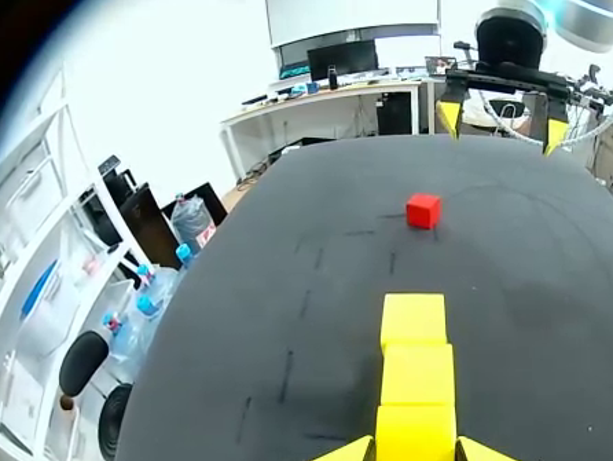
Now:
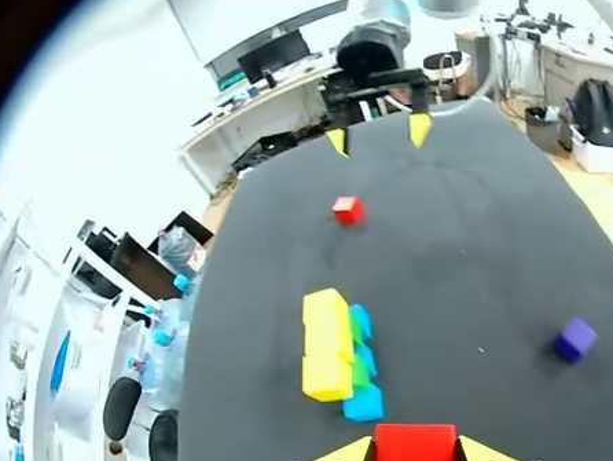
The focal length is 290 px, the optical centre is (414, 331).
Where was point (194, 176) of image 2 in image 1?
[229, 155]
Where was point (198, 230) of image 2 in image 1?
[216, 208]
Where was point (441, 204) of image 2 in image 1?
[537, 240]
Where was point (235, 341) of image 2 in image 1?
[229, 336]
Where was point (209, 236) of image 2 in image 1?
[225, 215]
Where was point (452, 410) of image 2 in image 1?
out of view
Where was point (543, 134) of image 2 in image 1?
hidden
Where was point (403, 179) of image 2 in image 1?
[490, 200]
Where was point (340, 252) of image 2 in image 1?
[407, 259]
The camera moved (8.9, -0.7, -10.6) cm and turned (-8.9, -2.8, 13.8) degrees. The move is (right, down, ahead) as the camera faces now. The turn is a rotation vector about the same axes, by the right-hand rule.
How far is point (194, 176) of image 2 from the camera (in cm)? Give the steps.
Same point in image 1: (229, 155)
Lens distortion: too large to triangulate
Depth ≈ 189.0 cm
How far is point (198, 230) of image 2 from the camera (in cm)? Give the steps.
Same point in image 1: (216, 208)
Lens distortion: too large to triangulate
Depth ≈ 164.1 cm
